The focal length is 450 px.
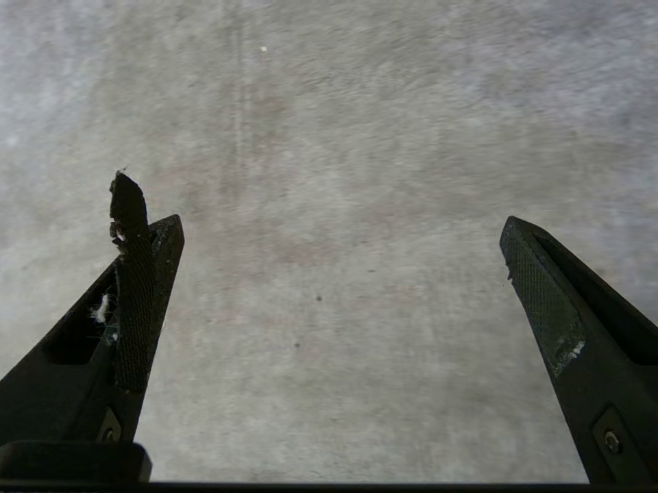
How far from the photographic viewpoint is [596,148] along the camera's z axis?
0.295 m

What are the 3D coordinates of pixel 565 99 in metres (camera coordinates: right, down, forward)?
(0.154, -0.096, 0.298)

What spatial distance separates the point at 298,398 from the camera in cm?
40.6

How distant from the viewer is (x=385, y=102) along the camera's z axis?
1.122 ft

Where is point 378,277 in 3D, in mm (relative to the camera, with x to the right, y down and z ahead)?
(39, 26, 362)

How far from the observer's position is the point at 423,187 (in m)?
0.339

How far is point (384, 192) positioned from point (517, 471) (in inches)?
9.24

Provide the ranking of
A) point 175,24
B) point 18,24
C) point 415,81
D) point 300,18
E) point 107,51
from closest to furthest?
point 415,81 → point 300,18 → point 175,24 → point 107,51 → point 18,24

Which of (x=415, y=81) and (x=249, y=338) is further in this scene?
(x=249, y=338)

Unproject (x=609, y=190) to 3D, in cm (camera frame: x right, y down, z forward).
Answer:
(18.1, -3.6, 29.5)

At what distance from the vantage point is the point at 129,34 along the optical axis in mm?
422

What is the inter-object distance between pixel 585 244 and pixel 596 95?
3.78 inches

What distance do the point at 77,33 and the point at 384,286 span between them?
405 millimetres

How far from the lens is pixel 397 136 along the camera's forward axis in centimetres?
34.2

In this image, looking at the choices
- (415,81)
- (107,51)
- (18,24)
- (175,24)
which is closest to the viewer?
(415,81)

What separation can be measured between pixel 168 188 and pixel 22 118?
0.226 meters

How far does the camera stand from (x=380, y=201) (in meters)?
0.353

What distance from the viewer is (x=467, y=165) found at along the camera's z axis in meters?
0.326

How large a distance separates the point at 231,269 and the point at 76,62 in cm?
27.9

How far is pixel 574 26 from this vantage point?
0.955ft

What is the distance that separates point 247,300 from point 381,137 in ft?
0.624

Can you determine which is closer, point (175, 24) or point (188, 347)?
point (175, 24)

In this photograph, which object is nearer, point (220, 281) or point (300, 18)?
point (300, 18)
